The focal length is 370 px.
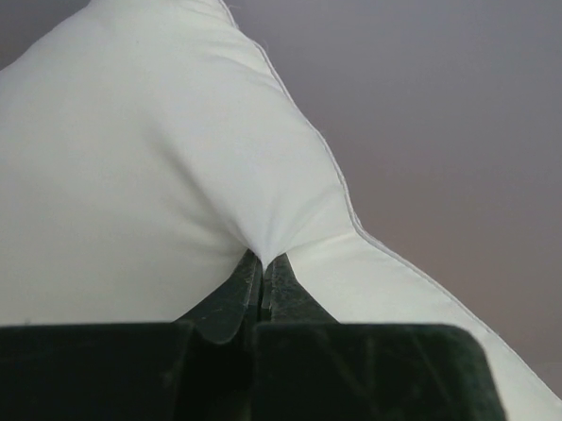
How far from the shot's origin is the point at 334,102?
370 millimetres

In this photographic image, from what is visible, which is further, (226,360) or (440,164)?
(440,164)

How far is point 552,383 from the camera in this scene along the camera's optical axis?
0.759 metres

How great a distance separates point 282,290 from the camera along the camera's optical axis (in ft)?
0.323

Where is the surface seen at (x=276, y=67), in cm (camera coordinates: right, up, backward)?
(-0.4, 13.6, -35.1)

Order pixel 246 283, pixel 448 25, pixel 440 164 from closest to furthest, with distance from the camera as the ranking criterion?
1. pixel 246 283
2. pixel 448 25
3. pixel 440 164

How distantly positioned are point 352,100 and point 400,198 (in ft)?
0.512

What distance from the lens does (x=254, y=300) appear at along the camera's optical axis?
0.302 feet

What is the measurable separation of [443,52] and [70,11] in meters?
0.339

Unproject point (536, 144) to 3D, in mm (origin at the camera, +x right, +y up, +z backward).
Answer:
(256, 66, -366)

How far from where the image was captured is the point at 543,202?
423mm

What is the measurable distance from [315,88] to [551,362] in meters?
0.805

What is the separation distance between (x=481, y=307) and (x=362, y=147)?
0.417m

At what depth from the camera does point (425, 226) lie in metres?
0.494

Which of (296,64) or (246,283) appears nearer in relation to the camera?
(246,283)

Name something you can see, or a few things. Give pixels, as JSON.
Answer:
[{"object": "pinched white fabric", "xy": [263, 239]}]

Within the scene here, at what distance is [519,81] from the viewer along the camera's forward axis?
320 mm

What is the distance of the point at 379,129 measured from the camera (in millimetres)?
386
